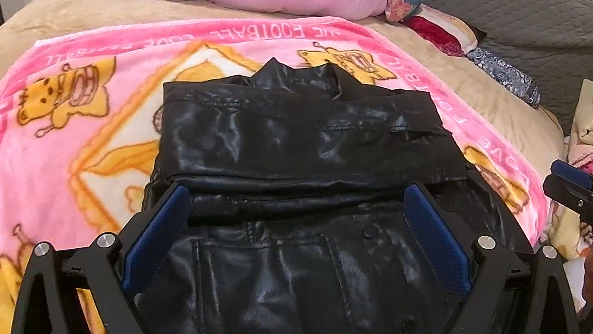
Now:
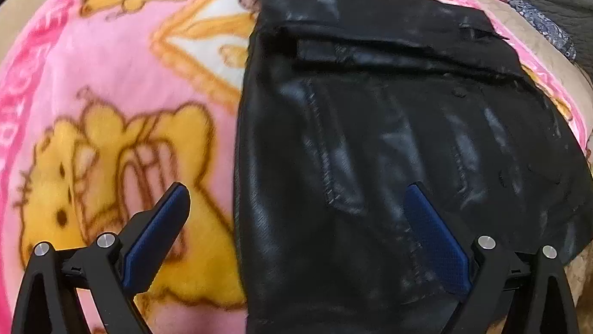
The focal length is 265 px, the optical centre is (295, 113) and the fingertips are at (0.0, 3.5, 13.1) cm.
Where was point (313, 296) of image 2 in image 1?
out of view
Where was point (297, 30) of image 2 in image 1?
[187, 184]
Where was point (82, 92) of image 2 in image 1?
[16, 228]
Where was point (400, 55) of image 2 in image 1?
[305, 197]
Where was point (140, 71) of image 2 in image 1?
[60, 211]
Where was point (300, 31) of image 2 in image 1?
[190, 186]
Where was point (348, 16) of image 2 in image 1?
[248, 155]
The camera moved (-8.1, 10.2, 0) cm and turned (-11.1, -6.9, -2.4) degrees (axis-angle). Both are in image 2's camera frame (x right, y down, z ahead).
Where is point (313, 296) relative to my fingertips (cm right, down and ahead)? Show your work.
Same point in image 1: out of view, so can't triangulate
Estimated depth: about 11.7 cm
Right of the camera: about 1.0 cm
Down from the camera: about 9.8 cm
From the fingertips = (right, down, depth) - fingertips = (1.0, 9.8, 11.7) - (0.0, 3.5, 13.1) = (1.0, 6.3, -1.4) cm
Between the fingers? no
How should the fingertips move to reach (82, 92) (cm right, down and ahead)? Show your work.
Same point in image 1: (16, 228)
Lens distortion: too large to triangulate
Estimated depth: about 19.6 cm
Right of the camera: about -20.8 cm
Down from the camera: about -2.1 cm
From the fingertips = (right, down, depth) - fingertips = (-20.8, -2.1, 19.6) - (0.0, 3.5, 13.1) = (-20.8, -5.6, 6.5) cm
Between the fingers? no
